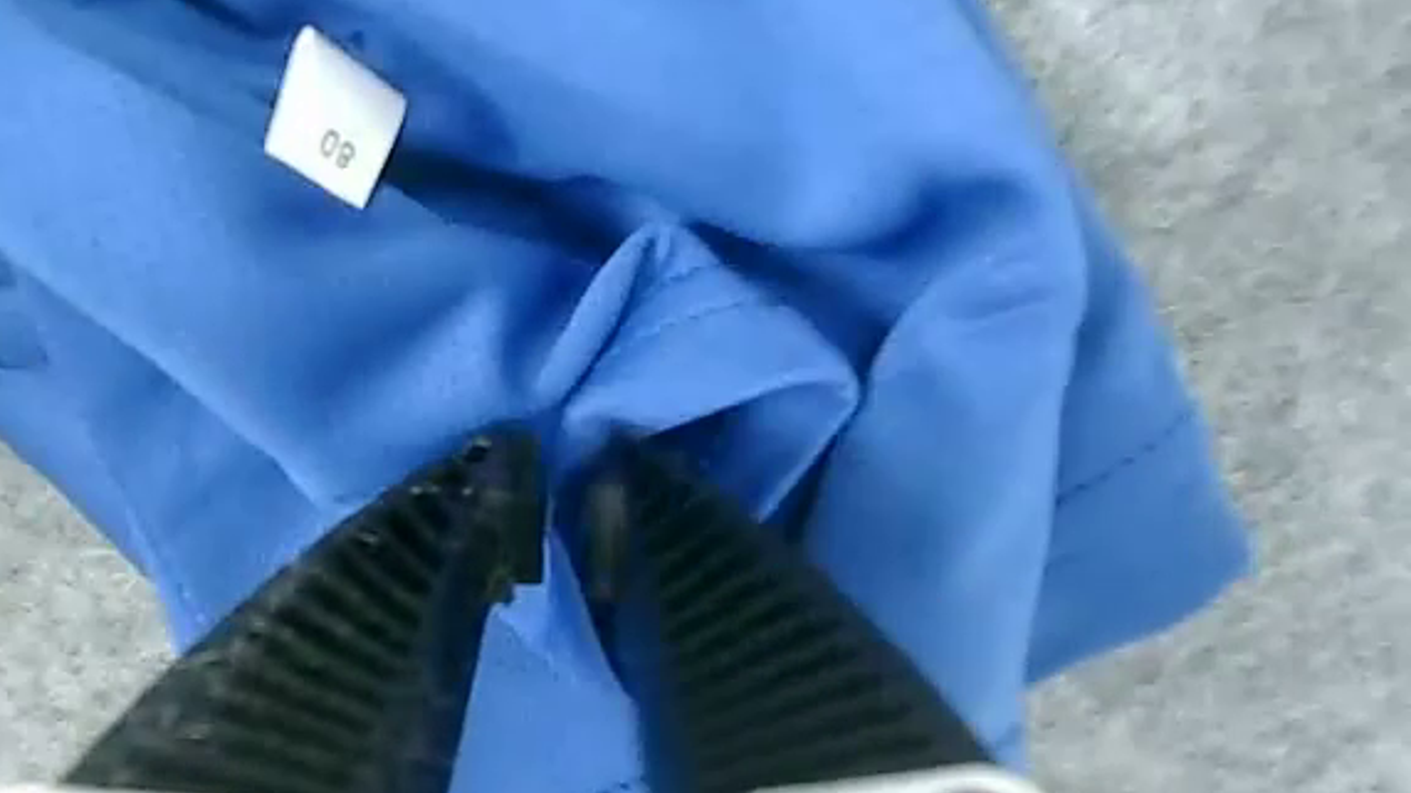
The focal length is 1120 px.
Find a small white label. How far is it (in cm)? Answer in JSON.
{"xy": [332, 117], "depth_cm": 11.7}
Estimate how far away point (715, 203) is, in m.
0.127
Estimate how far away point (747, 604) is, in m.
0.102
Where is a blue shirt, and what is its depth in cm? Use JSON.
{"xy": [646, 58], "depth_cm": 11.9}
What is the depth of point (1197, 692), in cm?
18.5
